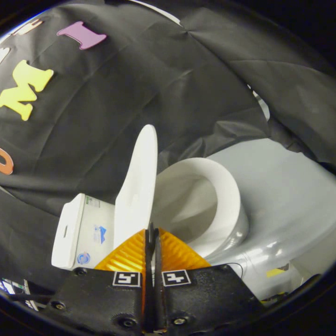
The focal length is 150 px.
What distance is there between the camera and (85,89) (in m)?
0.644

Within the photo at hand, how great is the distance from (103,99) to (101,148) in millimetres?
389

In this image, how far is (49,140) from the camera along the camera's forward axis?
0.775 metres

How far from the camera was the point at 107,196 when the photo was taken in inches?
52.95

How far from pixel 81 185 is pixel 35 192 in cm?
54.7

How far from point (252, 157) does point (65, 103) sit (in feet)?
3.697

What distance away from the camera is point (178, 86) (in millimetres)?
753

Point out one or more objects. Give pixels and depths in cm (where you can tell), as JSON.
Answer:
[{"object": "open bowl", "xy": [222, 196]}, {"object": "toilet lid", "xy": [139, 184]}, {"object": "tank", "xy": [82, 233], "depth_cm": 41.5}, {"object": "pale floor", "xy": [296, 187]}]

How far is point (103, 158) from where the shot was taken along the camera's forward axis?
1023 mm

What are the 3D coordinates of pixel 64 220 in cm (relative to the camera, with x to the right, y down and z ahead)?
(-44.5, 26.4, 50.4)

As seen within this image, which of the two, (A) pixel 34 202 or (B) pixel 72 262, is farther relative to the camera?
(A) pixel 34 202

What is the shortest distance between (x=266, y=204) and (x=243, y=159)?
0.342 m

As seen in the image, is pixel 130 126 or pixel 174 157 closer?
pixel 130 126

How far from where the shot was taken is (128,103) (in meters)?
0.795

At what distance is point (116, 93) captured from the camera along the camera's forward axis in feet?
2.381

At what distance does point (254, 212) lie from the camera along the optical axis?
0.531 m

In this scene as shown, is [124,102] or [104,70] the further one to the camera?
[124,102]

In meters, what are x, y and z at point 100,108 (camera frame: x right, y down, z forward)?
(-0.393, -0.411, 0.763)
